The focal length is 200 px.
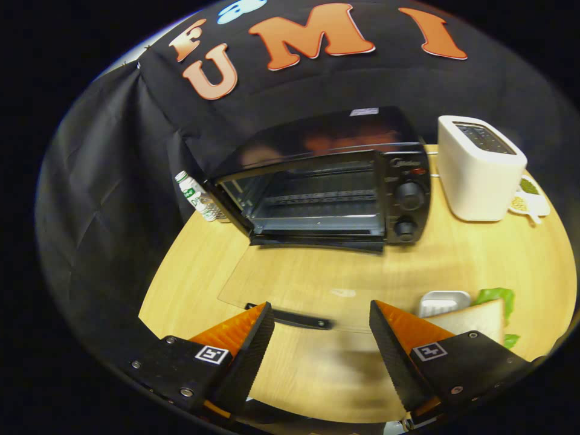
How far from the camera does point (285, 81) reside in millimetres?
516

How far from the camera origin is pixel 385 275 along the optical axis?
256 millimetres

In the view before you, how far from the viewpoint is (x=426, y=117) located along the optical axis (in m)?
0.43

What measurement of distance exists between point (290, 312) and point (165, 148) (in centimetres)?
104.7

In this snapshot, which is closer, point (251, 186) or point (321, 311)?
point (321, 311)

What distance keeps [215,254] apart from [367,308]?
36.7 centimetres

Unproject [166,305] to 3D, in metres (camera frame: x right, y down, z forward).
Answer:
(-0.351, 0.263, 0.411)

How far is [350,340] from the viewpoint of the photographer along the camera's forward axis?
8.37 inches

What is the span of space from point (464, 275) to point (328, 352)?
0.24 metres

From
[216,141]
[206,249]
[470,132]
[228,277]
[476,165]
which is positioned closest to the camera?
[476,165]

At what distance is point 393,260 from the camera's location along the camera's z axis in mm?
267

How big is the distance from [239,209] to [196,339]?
29.7 centimetres

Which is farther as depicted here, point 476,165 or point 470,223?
point 470,223

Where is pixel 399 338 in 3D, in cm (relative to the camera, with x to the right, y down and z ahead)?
(5.5, 7.3, 7.3)

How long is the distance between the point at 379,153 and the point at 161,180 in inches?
40.72

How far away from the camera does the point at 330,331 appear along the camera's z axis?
9.22 inches

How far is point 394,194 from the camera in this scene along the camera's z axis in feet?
0.66

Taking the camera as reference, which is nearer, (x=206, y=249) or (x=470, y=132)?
(x=470, y=132)

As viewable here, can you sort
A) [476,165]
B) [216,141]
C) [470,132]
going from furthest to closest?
[216,141], [470,132], [476,165]

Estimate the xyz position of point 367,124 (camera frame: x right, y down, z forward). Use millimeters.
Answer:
(102, -151, 233)

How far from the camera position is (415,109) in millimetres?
428

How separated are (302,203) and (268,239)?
10.5 centimetres

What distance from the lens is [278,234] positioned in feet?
1.20
